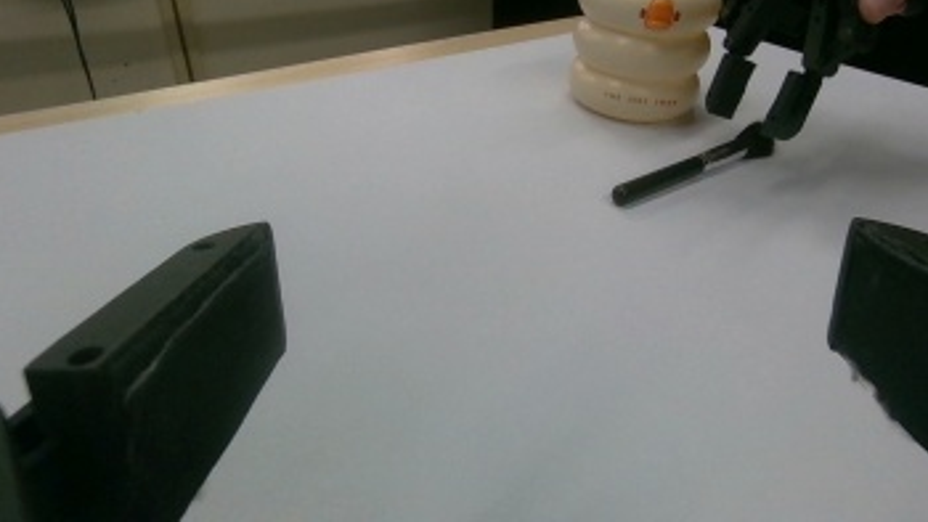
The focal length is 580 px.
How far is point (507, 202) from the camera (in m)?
0.33
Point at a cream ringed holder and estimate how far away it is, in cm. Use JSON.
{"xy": [642, 46], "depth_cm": 39.8}
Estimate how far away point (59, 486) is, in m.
0.06
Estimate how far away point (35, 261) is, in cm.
25.9
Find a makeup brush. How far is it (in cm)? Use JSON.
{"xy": [688, 170], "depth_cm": 35.5}
